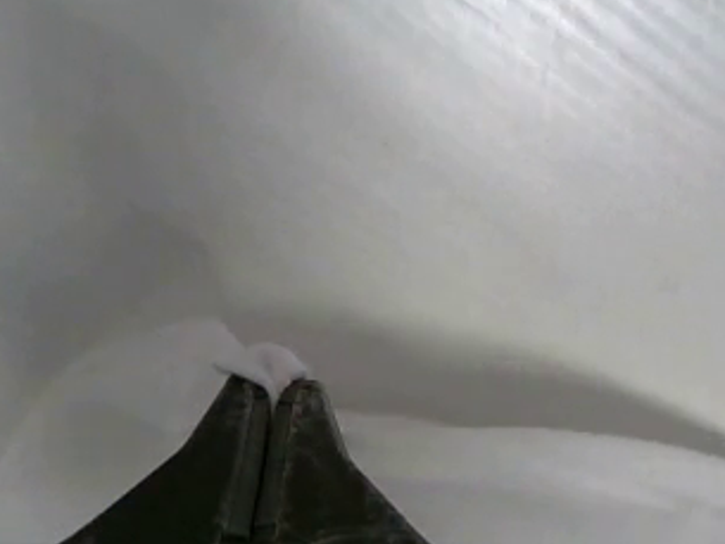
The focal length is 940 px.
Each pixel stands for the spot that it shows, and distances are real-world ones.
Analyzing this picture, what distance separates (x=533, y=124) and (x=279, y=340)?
0.221ft

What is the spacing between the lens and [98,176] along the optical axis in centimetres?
17.9

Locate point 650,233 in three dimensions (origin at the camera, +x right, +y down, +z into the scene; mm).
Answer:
(59, -8, 195)

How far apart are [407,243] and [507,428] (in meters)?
0.049

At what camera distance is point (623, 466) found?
0.213m

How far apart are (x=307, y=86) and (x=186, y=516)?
0.108 metres

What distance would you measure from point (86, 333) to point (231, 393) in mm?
71

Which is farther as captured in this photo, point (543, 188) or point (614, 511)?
point (614, 511)

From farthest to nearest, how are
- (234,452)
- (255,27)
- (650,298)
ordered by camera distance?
(650,298)
(255,27)
(234,452)

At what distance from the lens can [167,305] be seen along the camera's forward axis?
7.47 inches

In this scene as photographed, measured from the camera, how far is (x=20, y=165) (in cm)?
17.7

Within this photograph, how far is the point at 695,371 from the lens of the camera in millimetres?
207

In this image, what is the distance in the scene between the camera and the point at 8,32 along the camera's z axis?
16.9 centimetres

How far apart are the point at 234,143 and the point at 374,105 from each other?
0.091 ft

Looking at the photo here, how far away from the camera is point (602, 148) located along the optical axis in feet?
0.615

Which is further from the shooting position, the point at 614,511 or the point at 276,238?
the point at 614,511

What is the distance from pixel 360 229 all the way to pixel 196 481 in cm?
9.8

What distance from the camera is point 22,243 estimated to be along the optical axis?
182mm

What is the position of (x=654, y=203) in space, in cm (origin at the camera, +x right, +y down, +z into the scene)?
(5.9, -1.4, 19.2)

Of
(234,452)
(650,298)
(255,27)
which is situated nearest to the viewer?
(234,452)

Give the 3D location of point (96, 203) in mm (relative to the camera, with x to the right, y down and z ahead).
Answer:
(-52, -13, 181)

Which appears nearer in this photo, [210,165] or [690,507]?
[210,165]

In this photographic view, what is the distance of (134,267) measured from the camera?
186 millimetres
